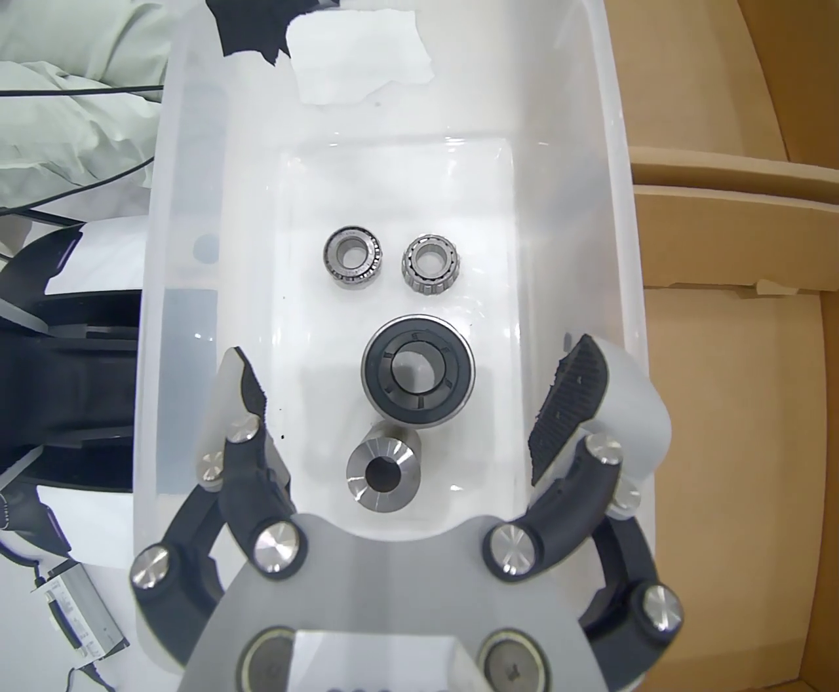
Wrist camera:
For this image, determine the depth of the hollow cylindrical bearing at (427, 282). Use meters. 0.200m
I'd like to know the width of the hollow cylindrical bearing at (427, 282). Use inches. 1.4in
